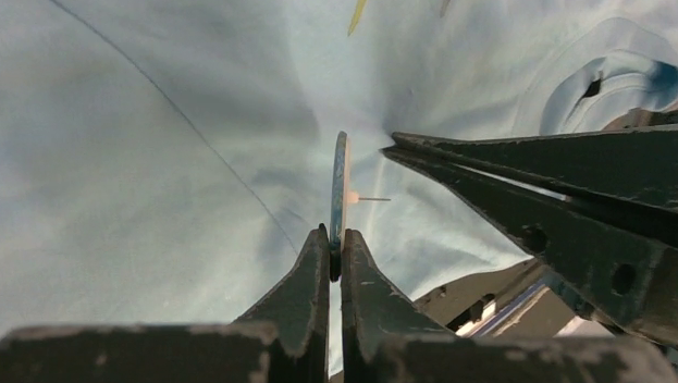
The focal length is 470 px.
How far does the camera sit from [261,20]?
0.162m

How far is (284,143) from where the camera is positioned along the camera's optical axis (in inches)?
7.03

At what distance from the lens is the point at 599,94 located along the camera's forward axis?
290mm

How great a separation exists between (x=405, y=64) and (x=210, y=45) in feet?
0.283

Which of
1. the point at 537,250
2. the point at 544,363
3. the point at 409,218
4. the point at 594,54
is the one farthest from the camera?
the point at 594,54

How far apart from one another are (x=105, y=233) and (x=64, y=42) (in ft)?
0.192

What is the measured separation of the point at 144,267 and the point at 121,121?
5.0cm

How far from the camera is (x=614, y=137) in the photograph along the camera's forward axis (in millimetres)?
127

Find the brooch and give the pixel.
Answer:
(340, 176)

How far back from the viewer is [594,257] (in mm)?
123

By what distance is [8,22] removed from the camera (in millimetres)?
122

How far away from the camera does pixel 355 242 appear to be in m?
0.130

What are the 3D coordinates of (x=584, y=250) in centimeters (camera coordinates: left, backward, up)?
(-6.7, -12.7, -1.6)

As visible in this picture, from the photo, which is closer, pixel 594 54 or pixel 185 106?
pixel 185 106

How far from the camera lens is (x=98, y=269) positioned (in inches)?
5.99

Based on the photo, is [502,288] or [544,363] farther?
[502,288]

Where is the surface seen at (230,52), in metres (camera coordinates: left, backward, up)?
(0.037, -0.158, 0.047)

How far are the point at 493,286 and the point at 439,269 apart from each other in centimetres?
6.4
